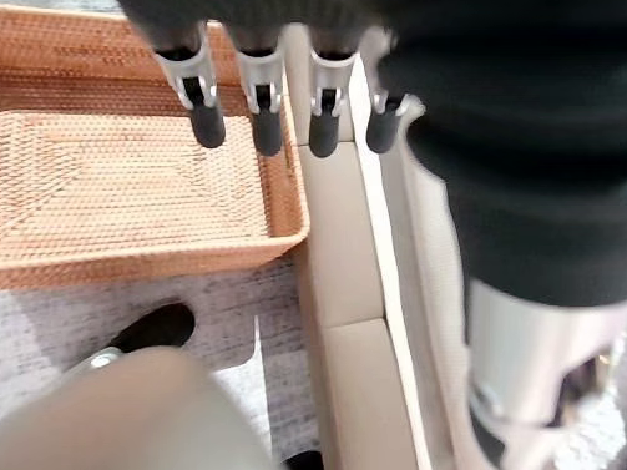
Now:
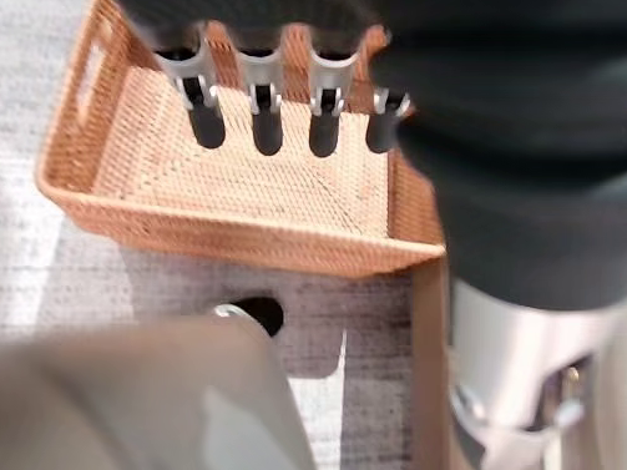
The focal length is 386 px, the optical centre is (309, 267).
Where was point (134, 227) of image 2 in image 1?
[8, 277]
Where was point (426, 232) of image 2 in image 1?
[291, 221]
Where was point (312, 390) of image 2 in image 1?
[234, 377]
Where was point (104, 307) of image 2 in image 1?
[8, 352]
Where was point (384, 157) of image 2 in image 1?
[253, 154]
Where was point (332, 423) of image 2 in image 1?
[258, 400]
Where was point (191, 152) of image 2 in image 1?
[54, 187]
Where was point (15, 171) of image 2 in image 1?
out of view
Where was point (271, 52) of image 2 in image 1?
on the gripper
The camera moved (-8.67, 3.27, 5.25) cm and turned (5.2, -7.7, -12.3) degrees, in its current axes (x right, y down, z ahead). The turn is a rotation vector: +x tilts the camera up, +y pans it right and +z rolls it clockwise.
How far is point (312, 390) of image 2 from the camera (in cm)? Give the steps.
Same point in image 1: (234, 377)
Lens distortion: small
Without the rotation = (234, 377) rotated by (-5.2, 7.7, 12.3) degrees = (260, 400)
Disparity in x = 260 − 312 = -52 px
Pixels from centre = 260 − 309 = -49 px
Depth = (focal length × move right − pixels from centre × move ahead) / disparity = (386 × (-8.67) − (-49) × 5.25) / (-52) = (-3346.62 − (-257.25)) / (-52) = -3089.37 / (-52) = 59.4 cm
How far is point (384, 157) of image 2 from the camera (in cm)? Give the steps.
Same point in image 1: (253, 154)
Lens distortion: small
Without the rotation = (253, 154) rotated by (-5.2, 7.7, 12.3) degrees = (326, 188)
Disparity in x = 326 − 384 = -58 px
Pixels from centre = 326 − 309 = 17 px
Depth = (focal length × move right − pixels from centre × move ahead) / disparity = (386 × (-8.67) − 17 × 5.25) / (-58) = (-3346.62 − 89.25) / (-58) = -3435.87 / (-58) = 59.2 cm
